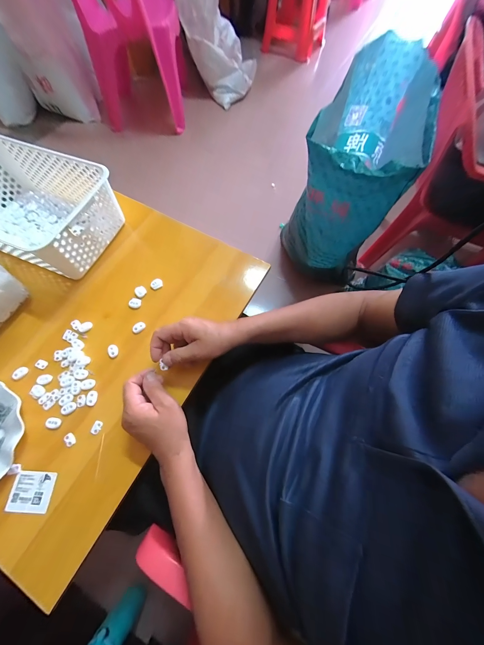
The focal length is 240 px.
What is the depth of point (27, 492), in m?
0.341
